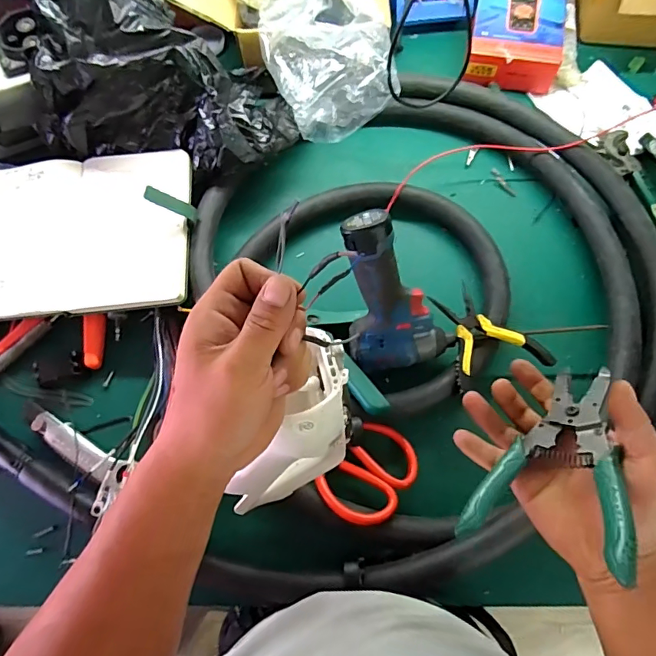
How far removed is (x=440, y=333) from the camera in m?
0.545

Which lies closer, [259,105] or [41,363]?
[41,363]

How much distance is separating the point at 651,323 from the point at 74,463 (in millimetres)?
678

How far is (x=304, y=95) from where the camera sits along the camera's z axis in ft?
1.869

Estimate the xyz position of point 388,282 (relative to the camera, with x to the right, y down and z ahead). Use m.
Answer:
(0.064, -0.048, 0.493)

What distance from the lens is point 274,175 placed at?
65.5 cm

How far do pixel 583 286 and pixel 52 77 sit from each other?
699 millimetres

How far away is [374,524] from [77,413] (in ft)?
1.203

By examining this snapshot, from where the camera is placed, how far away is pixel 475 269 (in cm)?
62.0

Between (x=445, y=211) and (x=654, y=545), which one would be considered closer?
(x=654, y=545)

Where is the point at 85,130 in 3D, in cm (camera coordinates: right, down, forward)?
(-30.8, -25.0, 58.5)

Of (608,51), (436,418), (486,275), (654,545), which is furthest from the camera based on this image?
(608,51)

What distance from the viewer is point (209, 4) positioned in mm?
606

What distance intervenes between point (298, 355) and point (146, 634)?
0.173m

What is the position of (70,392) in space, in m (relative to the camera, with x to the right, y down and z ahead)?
(-0.306, 0.077, 0.554)

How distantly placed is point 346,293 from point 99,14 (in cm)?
45.0

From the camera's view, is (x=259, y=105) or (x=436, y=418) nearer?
(x=436, y=418)

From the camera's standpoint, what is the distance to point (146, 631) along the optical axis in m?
0.257

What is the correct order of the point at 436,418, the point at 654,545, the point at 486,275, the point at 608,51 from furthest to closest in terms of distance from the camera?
the point at 608,51 → the point at 486,275 → the point at 436,418 → the point at 654,545

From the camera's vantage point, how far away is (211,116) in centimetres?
55.7

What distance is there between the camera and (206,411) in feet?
0.792

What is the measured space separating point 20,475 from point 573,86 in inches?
35.09

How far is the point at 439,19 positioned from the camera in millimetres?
725
